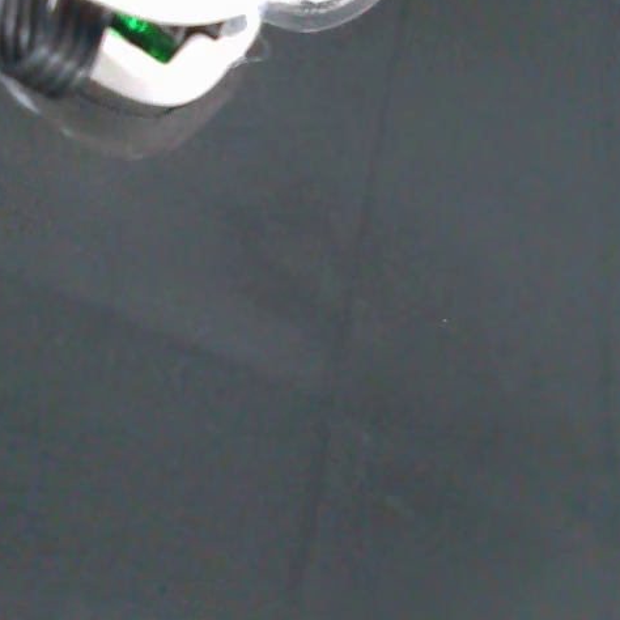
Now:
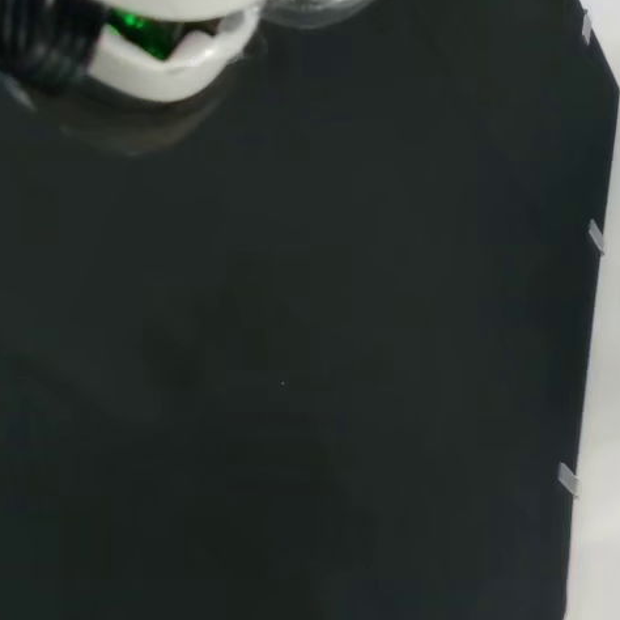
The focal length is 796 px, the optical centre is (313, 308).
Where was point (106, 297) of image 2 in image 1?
[242, 265]
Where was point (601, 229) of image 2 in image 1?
out of view
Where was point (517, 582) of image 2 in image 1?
out of view
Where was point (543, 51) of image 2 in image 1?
out of view
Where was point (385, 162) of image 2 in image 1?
[507, 67]
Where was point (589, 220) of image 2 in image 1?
out of view
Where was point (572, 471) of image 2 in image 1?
out of view
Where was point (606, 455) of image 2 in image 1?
out of view
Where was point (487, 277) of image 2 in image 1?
out of view
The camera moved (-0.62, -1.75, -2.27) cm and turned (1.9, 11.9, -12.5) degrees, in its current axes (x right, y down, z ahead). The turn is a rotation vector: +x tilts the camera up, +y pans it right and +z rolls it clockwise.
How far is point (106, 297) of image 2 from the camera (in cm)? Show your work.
Same point in image 1: (242, 265)
Lens distortion: small
Without the rotation = (242, 265) rotated by (-1.9, -11.9, 12.5) degrees = (80, 257)
Shift in y = 257 − 297 = -40 px
Pixels from centre = 257 − 308 = -51 px
Depth = (focal length × move down − pixels from centre × move ahead) ÷ shift = (796 × (-1.75) − (-51) × (-2.27)) ÷ (-40) = (-1393 − 115.77) ÷ (-40) = -1508.77 ÷ (-40) = 37.7 cm
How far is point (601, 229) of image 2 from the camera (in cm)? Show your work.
Same point in image 1: out of view, so can't triangulate
Depth by eye ≈ 91.9 cm
